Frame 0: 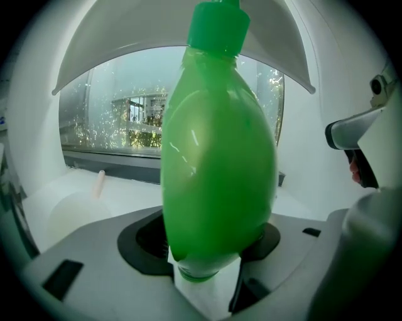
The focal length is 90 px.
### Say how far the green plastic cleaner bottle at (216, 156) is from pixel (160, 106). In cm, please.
Roughly 45.1 centimetres in a straight line.

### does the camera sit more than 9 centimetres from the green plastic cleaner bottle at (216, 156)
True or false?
false

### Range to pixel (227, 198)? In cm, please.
4.4 centimetres or so.

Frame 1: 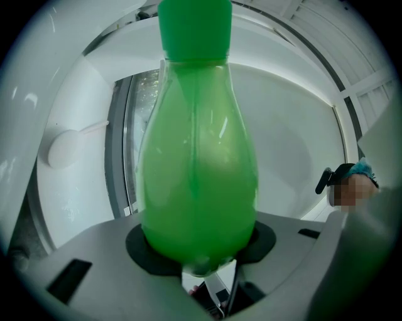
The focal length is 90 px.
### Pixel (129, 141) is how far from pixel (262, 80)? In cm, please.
Straight line: 77.6 centimetres.

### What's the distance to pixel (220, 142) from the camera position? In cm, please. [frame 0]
About 4.3 centimetres from the camera.

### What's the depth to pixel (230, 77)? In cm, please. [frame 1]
Close to 31.1 centimetres.

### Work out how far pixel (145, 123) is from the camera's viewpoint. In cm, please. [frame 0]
Roughly 39.5 centimetres from the viewpoint.

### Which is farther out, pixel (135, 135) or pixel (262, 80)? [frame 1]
Pixel (135, 135) lies farther out.

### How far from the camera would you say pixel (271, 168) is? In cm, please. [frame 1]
Around 28.0 centimetres.

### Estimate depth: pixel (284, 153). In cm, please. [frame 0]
Pixel (284, 153) sits about 26.9 centimetres away.

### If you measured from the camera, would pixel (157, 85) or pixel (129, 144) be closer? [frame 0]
Pixel (157, 85), it seems.

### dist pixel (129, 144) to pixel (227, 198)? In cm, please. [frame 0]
Around 52.7 centimetres.

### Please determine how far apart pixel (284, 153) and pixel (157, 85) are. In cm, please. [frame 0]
Just about 58.8 centimetres.

